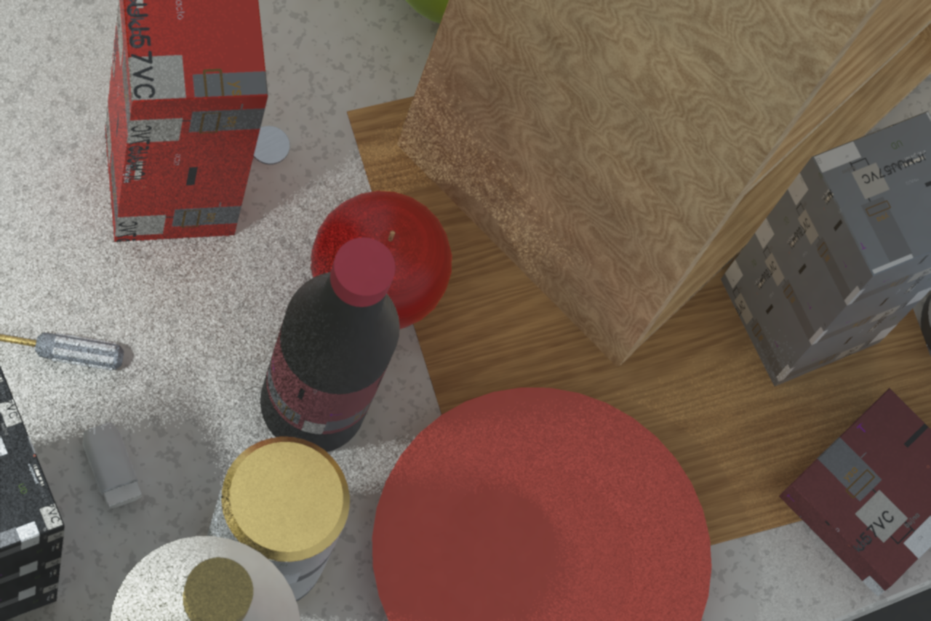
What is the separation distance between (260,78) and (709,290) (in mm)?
350

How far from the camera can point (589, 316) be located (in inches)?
63.56

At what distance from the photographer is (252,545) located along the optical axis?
144.5 centimetres

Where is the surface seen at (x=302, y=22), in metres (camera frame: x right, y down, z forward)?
(-0.096, -0.169, 1.673)

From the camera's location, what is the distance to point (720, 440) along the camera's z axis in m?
1.630

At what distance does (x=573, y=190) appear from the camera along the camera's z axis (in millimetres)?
1514

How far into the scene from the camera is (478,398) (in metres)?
1.591

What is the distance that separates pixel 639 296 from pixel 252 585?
14.78 inches

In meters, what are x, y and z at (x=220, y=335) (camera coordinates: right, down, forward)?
(-0.138, 0.014, 1.604)

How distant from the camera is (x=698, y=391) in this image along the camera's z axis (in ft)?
5.372

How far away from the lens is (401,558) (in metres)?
1.562

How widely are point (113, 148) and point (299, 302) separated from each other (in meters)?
0.182

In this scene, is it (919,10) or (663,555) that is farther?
(663,555)

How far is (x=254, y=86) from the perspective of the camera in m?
1.430

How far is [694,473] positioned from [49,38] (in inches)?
17.61

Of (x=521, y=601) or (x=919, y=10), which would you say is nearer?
(x=919, y=10)

